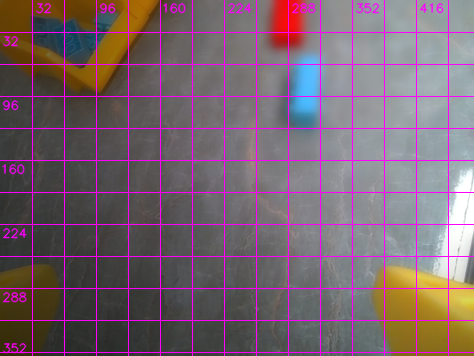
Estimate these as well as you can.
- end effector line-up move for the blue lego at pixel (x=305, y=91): right 3.2 inches and up 0.1 inches
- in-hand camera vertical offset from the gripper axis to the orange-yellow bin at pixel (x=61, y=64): up 0.7 inches
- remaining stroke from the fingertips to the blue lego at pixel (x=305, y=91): 8.7 inches
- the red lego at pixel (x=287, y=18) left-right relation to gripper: right
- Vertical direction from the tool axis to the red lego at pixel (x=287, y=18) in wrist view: up
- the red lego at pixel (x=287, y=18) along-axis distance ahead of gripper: 12.4 inches
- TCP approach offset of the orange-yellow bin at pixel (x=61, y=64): 11.1 inches
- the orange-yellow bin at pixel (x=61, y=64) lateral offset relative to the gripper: left 6.6 inches
